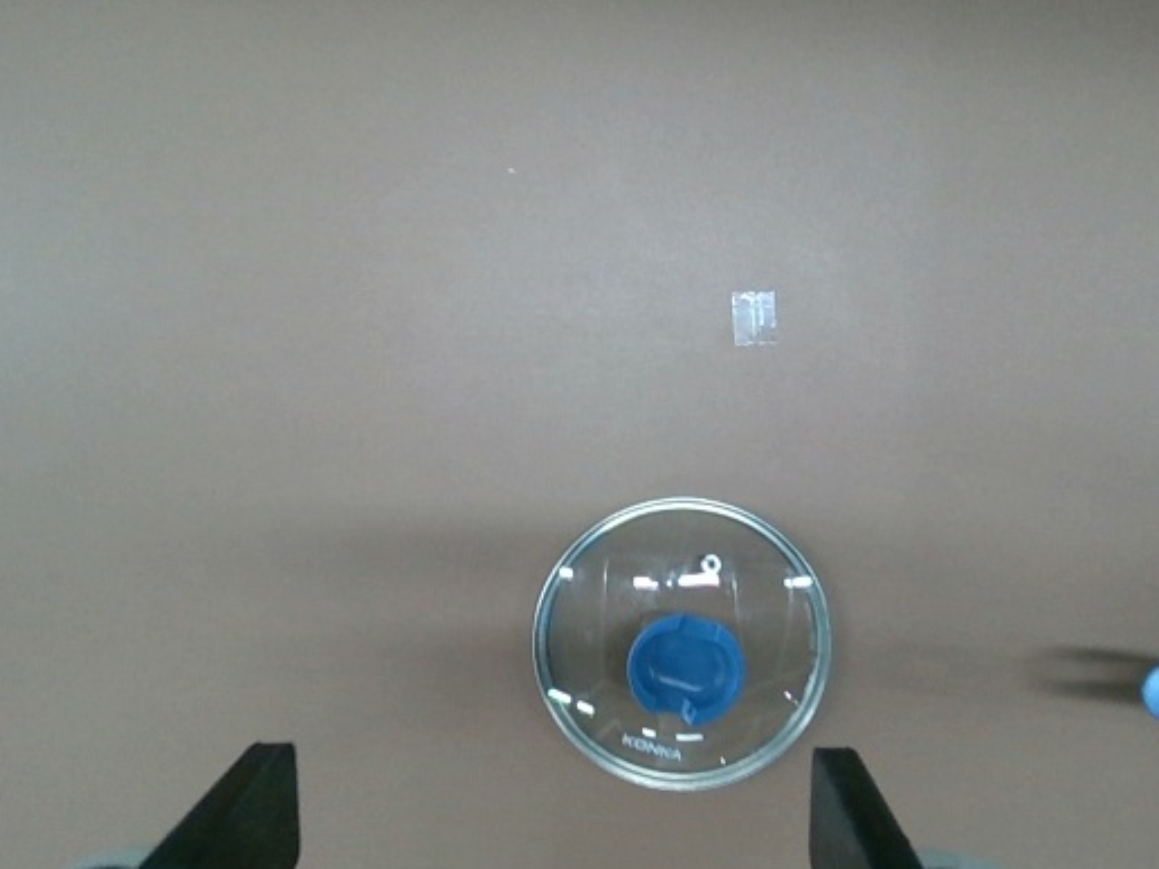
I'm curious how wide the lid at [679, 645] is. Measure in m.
I'd estimate 0.17m.

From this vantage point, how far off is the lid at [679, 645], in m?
Roughly 0.46m from the viewpoint.

